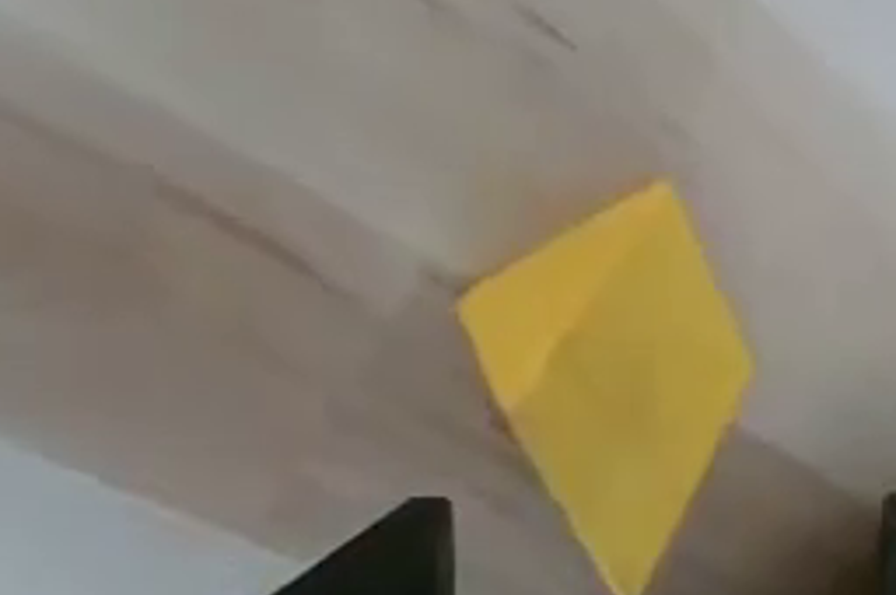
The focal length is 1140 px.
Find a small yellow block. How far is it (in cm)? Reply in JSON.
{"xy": [614, 383], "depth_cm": 14.8}
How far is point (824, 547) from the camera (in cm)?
17.5
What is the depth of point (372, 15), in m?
0.124
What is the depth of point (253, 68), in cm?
12.3
